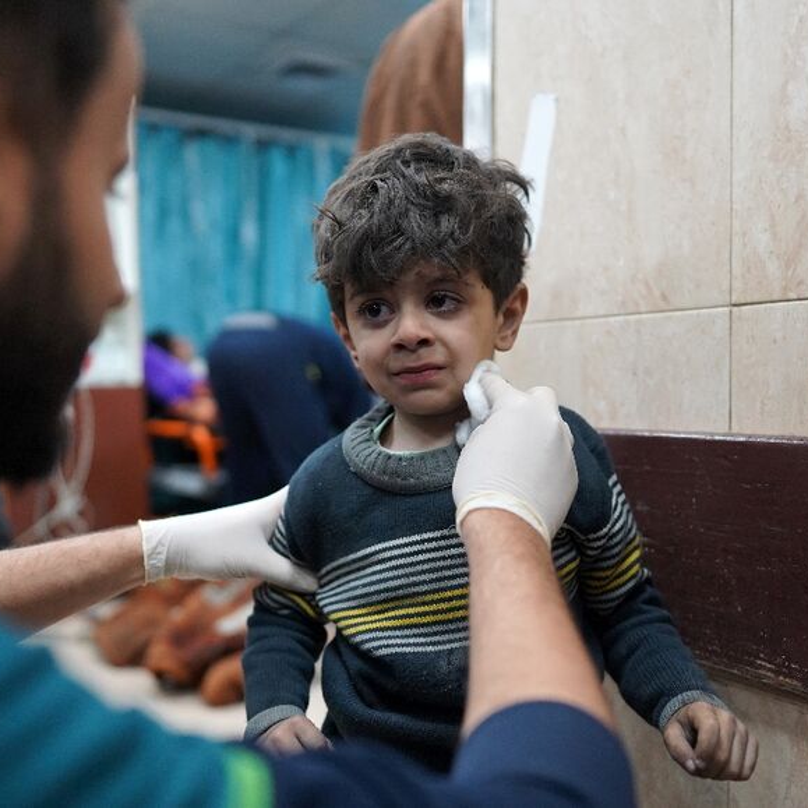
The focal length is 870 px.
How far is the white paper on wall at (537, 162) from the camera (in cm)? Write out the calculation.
Edge pixels: (552, 94), (530, 249)
Real size ~ 21.2 cm
Apparent size = sqrt((552 - 530)**2 + (249 - 94)**2) = 157 px
Depth = focal length * real size / apparent size = 870 * 21.2 / 157 = 117.5 cm
